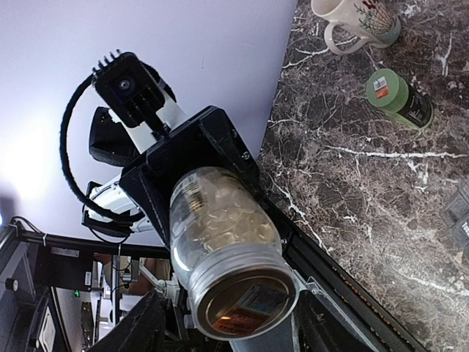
Question: Which direction should the small green bottle @ 390,93 be pushed, toward the camera or away from the camera, so it ends up the same distance from the lens as the lid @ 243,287?
1. away from the camera
2. toward the camera
Answer: 2.

Question: If you moved straight from the lens to each object at the same pace, which trip, to the small green bottle @ 390,93 or the lid, would be slower?
1. the lid
2. the small green bottle
Answer: 2.

Question: When a scanner sweeps this picture from top to bottom, does it reach the small green bottle @ 390,93 later than the lid?
1. no
2. yes
Answer: 1.

Question: Which direction, left or right as seen in the image, should the lid be nudged to get it farther from the small green bottle @ 390,93?
1. left
2. right
Answer: 1.

Question: If the arm must stay on the far side of the lid from the small green bottle @ 390,93, which side of the lid should it be on, left or right?
1. right
2. left
Answer: 2.

Question: If a horizontal line sweeps up the photo from its bottom edge, which would it touch first, the lid or the small green bottle @ 390,93?
1. the lid
2. the small green bottle
Answer: 1.

